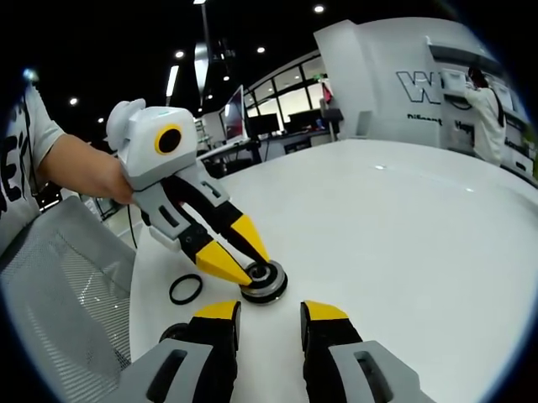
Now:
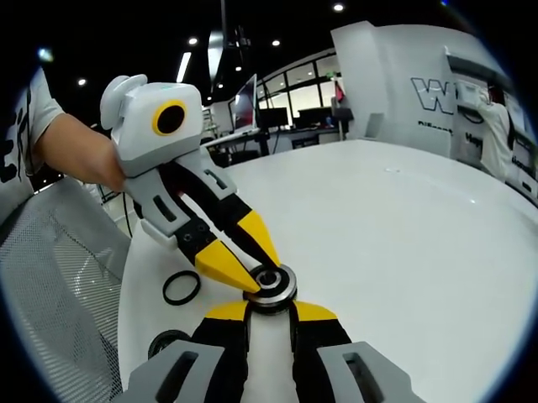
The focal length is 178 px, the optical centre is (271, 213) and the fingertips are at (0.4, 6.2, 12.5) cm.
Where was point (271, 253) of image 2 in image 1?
[261, 250]
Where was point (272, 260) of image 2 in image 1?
[262, 257]
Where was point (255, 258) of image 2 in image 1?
[248, 255]
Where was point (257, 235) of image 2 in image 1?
[248, 236]
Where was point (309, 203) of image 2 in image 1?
[299, 205]
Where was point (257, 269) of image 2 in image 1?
[250, 265]
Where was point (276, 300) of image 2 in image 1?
[267, 290]
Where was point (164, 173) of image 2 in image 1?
[166, 186]
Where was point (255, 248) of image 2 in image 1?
[247, 246]
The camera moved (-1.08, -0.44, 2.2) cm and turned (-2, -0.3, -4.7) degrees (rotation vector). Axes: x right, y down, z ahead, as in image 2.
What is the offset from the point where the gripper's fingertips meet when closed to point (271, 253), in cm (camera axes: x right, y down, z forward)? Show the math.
In image 1: (261, 250)
Lens distortion: small
With the camera's turn undone = (261, 250) rotated by (2, 0.3, 4.7) degrees = (259, 243)
Disparity in x = 259 − 271 = -12 px
Pixels from centre = 259 − 271 = -12 px
Depth = (focal length × move right − pixels from centre × move ahead) ÷ disparity = (178 × (-1.08) − (-12) × 2.2) ÷ (-12) = (-192.24 − (-26.4)) ÷ (-12) = -165.84 ÷ (-12) = 13.8 cm
Right of the camera = (x − centre x) × depth ÷ focal length = (271 − 271) × 13.8 ÷ 178 = 0.0 cm
Down from the camera = (y − centre y) × depth ÷ focal length = (253 − 213) × 13.8 ÷ 178 = 3.1 cm
Offset = (right, down, depth) − fingertips = (0.0, 3.1, 13.8) − (0.4, 6.2, 12.5) = (-0.4, -3.1, 1.3) cm
Is that point where the fingertips would close? no
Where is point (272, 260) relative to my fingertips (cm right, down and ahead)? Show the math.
In image 1: (262, 257)
Lens distortion: small
With the camera's turn undone = (262, 257) rotated by (2, 0.3, 4.7) degrees = (260, 250)
Disparity in x = 260 − 272 = -12 px
Pixels from centre = 260 − 271 = -11 px
Depth = (focal length × move right − pixels from centre × move ahead) ÷ disparity = (178 × (-1.08) − (-11) × 2.2) ÷ (-12) = (-192.24 − (-24.2)) ÷ (-12) = -168.04 ÷ (-12) = 14.0 cm
Right of the camera = (x − centre x) × depth ÷ focal length = (272 − 271) × 14.0 ÷ 178 = 0.1 cm
Down from the camera = (y − centre y) × depth ÷ focal length = (260 − 213) × 14.0 ÷ 178 = 3.7 cm
Offset = (right, down, depth) − fingertips = (0.1, 3.7, 14.0) − (0.4, 6.2, 12.5) = (-0.3, -2.5, 1.5) cm
Is that point where the fingertips would close? no
